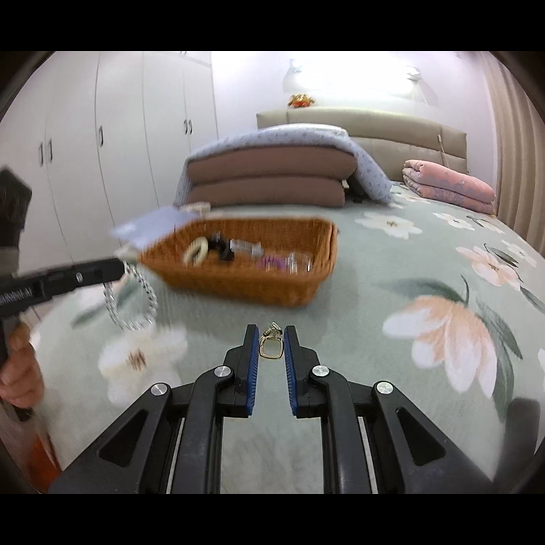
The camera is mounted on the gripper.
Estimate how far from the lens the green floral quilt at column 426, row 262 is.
Roughly 314mm
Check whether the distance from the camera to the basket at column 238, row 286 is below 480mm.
Yes
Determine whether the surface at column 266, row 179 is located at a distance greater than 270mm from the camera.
Yes
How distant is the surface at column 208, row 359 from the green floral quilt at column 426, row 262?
Roughly 391mm
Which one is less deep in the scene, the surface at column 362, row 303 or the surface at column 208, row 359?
The surface at column 208, row 359
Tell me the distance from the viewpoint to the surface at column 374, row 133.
Roughly 1200mm
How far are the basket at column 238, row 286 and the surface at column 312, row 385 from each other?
Roughly 182mm
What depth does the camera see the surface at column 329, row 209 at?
Roughly 621mm
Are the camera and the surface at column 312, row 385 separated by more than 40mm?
Yes
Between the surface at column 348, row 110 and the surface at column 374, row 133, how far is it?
Roughly 278mm
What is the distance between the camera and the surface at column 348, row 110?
Roughly 1177mm
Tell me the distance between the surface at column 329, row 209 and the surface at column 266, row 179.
Roughly 241mm
